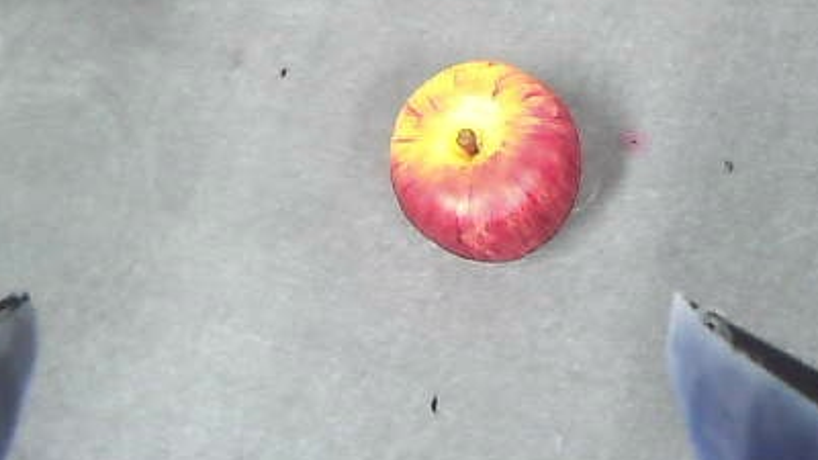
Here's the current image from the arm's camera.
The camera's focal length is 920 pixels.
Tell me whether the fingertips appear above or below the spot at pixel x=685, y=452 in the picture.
Above.
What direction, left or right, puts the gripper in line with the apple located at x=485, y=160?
right
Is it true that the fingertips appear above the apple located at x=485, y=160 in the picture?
No.
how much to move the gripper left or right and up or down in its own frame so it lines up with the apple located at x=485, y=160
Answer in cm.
Right: 3.9 centimetres, then down: 5.0 centimetres.
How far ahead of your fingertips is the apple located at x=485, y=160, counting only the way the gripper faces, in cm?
About 18.2 centimetres.
